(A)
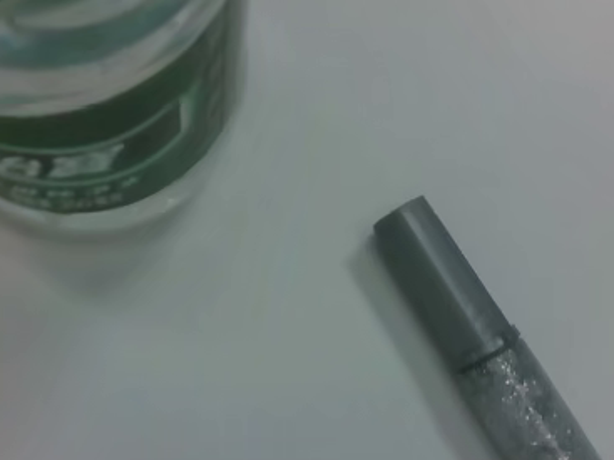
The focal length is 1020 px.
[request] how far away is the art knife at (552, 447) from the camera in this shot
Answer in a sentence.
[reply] The scene depth at the art knife at (552, 447) is 19.1 cm.
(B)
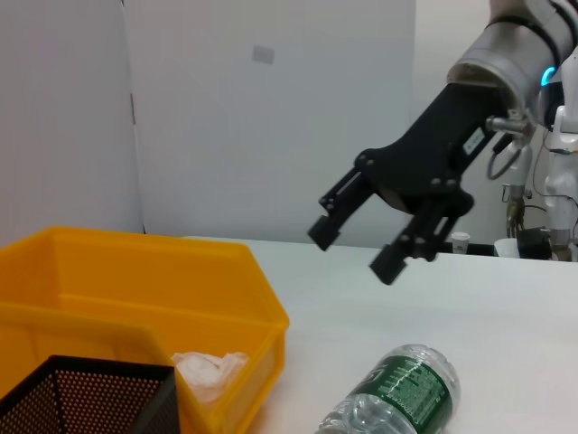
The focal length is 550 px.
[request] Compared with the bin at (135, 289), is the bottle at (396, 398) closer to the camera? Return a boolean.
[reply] True
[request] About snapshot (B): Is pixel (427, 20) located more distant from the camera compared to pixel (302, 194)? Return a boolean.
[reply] True
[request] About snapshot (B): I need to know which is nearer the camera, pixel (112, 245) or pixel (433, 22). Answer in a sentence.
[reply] Of pixel (112, 245) and pixel (433, 22), the camera is closer to pixel (112, 245).
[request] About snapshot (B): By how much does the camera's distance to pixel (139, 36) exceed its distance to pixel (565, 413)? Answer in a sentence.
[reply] The additional distance from the camera to pixel (139, 36), beyond pixel (565, 413), is 37.3 cm.
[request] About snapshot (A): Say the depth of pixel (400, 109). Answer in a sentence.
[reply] Seen from the camera, pixel (400, 109) lies at a depth of 21.2 cm.
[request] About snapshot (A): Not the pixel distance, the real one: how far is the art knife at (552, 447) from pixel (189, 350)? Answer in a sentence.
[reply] In the real scene, the art knife at (552, 447) and pixel (189, 350) are separated by 7.0 cm, point to point.
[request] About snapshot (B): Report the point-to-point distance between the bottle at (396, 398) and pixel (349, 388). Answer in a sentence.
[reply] The distance separating the bottle at (396, 398) and pixel (349, 388) is roughly 11.5 cm.
